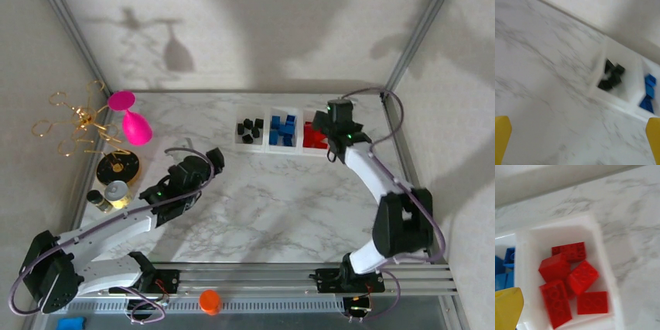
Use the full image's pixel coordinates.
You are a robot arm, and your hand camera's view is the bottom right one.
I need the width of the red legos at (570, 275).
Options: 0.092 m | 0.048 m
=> 0.048 m
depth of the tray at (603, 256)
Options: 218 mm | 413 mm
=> 218 mm
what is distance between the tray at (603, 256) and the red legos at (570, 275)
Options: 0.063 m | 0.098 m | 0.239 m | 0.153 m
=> 0.063 m
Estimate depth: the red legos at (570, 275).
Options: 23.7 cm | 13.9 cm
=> 23.7 cm
